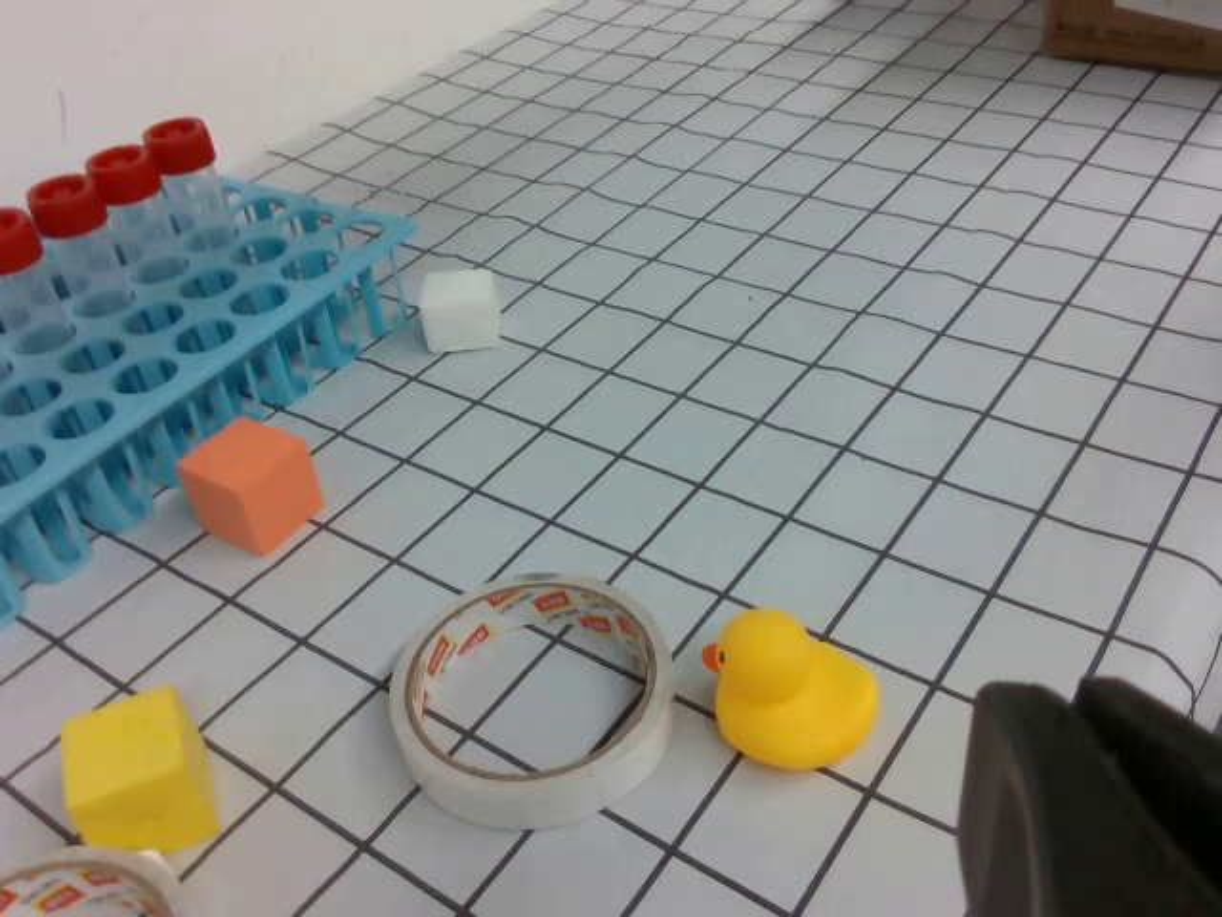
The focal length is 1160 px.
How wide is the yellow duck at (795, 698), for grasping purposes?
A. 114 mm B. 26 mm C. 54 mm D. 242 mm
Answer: C.
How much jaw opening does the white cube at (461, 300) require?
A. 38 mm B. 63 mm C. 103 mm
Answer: A.
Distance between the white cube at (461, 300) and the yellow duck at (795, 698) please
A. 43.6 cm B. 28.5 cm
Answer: B.
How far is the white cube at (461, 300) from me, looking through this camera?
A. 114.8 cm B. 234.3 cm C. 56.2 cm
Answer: C.
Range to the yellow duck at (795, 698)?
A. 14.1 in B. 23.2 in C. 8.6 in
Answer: A.
